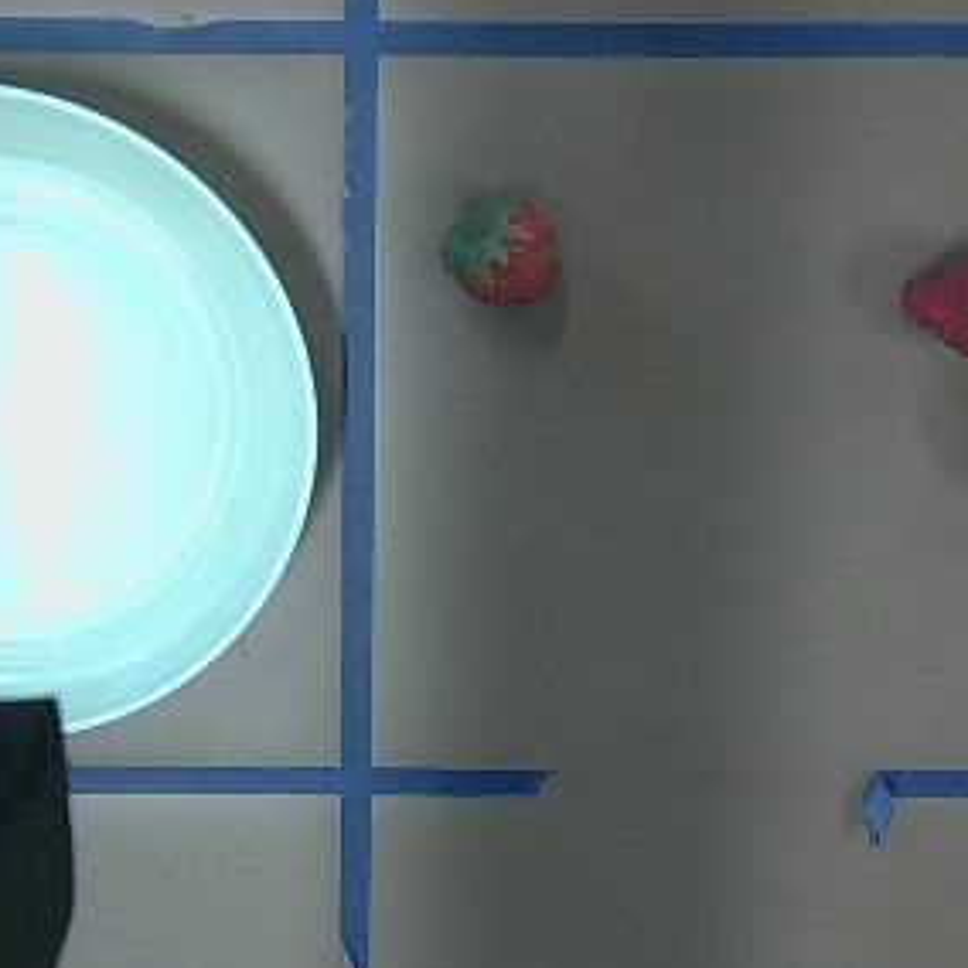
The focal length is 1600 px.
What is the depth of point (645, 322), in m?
0.478
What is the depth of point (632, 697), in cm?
50.8
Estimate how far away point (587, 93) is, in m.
0.461
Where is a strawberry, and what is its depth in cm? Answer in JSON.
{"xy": [502, 243], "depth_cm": 44.2}
